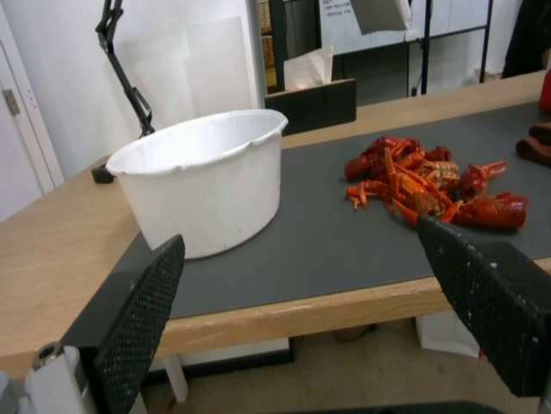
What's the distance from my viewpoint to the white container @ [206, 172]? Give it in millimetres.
Approximately 310 mm
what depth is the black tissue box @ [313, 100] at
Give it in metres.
Approximately 0.748 m
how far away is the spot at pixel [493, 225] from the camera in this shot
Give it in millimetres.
Approximately 302 mm
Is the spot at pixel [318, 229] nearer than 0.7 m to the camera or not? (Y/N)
Y
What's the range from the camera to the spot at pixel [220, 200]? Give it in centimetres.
Approximately 32.8 cm
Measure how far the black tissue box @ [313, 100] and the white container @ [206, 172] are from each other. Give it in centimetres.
Approximately 50.9 cm
